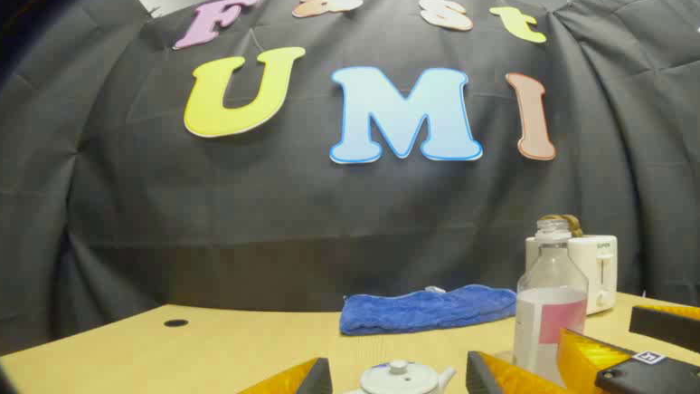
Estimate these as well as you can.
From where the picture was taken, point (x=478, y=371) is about 0.09 metres away.
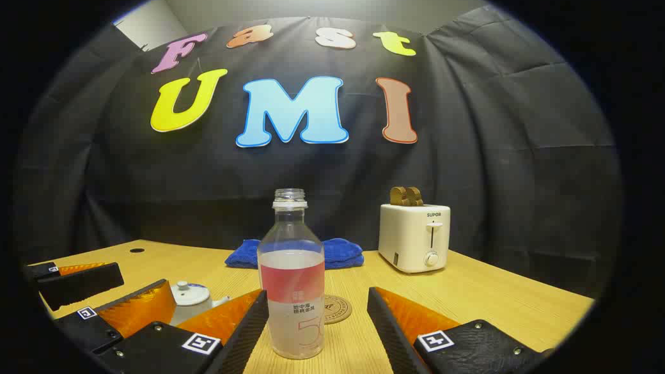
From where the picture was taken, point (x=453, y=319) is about 0.20 metres away.
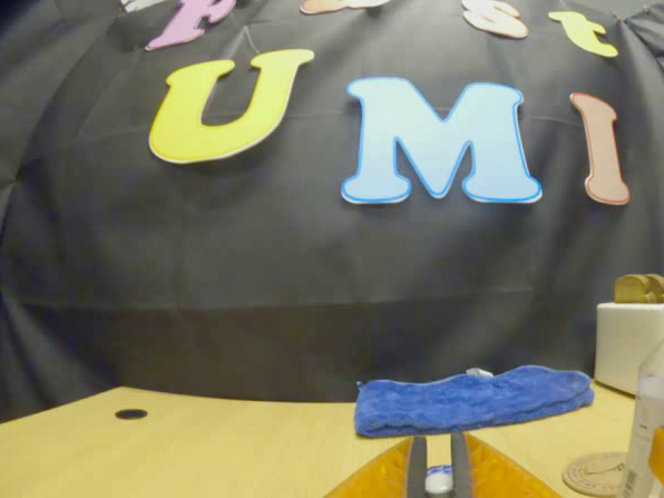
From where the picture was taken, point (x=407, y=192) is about 0.63 metres away.
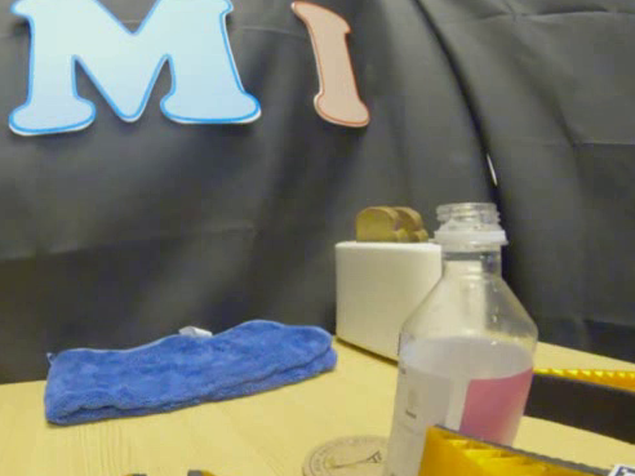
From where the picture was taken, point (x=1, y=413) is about 0.32 metres away.
